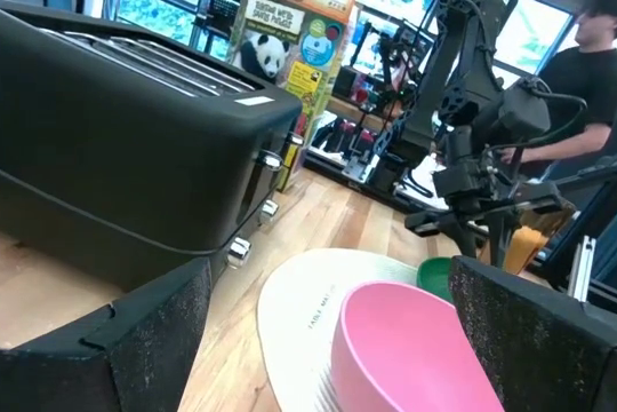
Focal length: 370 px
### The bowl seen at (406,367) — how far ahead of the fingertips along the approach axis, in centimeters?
15.6 centimeters

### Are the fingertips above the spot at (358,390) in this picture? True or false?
True

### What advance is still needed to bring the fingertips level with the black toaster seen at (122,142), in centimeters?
14.4 centimeters

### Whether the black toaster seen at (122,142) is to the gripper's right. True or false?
False

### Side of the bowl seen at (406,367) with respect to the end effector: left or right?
Right

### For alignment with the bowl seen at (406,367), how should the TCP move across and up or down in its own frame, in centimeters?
8.3 centimeters to the right and 18.1 centimeters down

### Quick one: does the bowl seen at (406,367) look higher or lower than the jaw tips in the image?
Lower

